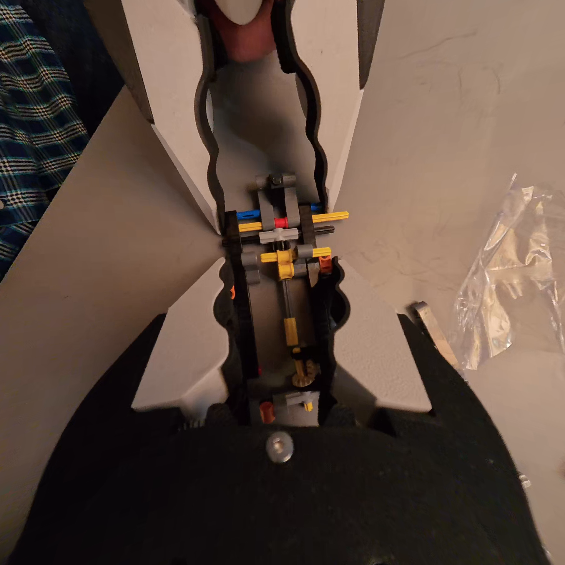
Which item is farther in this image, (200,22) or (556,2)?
(556,2)

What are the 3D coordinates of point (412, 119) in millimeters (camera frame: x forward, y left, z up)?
(163, -90, 113)

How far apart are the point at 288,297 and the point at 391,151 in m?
0.122

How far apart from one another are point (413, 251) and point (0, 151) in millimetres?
273

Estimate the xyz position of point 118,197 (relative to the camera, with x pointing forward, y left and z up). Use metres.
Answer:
(0.157, 0.109, 0.057)

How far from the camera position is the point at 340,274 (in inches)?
4.60

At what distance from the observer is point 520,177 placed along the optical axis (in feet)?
0.525

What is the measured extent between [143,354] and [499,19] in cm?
30.5

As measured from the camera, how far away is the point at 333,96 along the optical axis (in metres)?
0.104

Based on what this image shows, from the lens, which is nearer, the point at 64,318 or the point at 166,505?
the point at 166,505

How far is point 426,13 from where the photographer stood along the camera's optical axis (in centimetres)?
17.0

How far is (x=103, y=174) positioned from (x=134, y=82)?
89 mm

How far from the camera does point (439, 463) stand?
50 millimetres

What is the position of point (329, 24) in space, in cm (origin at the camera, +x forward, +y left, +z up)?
(8.9, -1.8, 9.7)

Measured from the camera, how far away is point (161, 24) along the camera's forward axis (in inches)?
3.32

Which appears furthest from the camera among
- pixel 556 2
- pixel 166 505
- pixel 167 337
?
pixel 556 2

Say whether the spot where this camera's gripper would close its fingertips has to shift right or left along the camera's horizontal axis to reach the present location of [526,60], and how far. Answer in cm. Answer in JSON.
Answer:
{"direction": "right", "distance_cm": 17.1}

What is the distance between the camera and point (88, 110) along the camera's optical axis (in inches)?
8.39

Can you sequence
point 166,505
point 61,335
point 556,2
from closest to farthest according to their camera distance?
1. point 166,505
2. point 61,335
3. point 556,2

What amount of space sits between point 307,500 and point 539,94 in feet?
0.894

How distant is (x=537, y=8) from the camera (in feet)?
0.560

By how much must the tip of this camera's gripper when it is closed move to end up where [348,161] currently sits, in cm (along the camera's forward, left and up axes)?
(0.8, -4.4, 6.8)

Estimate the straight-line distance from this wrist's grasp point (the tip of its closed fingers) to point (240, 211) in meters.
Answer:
0.043

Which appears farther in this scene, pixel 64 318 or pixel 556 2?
pixel 556 2

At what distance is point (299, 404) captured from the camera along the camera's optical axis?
147 millimetres

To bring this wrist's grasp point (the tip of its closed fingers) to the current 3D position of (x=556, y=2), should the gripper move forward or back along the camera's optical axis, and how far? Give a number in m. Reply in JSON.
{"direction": "forward", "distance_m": 0.019}
